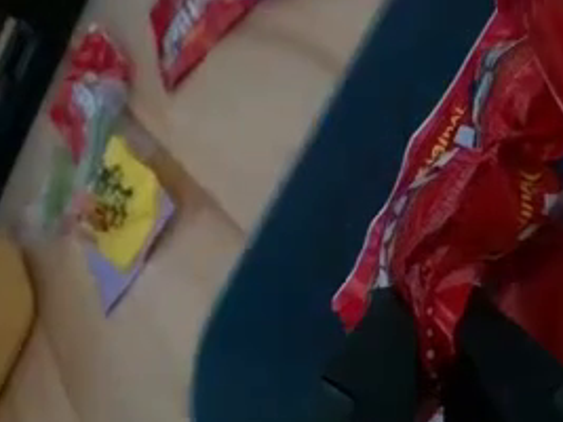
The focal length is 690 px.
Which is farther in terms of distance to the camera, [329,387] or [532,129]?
[532,129]

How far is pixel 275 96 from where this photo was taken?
0.957 ft

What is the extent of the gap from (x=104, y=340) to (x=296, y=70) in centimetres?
17.0

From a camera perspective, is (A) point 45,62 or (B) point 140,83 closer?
(B) point 140,83

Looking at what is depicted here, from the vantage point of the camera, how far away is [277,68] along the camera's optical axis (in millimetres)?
295

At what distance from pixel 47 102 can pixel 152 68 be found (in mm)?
156

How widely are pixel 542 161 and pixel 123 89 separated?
0.340 metres

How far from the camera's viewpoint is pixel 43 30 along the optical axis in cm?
50.6

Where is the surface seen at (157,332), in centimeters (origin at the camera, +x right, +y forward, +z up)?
(-5.5, 31.7, -5.4)

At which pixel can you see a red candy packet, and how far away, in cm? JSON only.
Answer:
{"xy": [483, 157], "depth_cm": 10.0}

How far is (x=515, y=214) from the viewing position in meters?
0.099

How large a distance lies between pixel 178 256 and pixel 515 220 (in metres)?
0.235

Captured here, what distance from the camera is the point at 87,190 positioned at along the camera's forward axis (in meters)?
0.376

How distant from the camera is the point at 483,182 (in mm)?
99

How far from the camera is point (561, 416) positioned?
6.2 centimetres

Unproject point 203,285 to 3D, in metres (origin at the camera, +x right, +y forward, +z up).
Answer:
(-0.032, 0.298, -0.032)

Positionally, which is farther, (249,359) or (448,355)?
(249,359)

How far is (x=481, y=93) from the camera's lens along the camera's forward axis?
4.36 inches
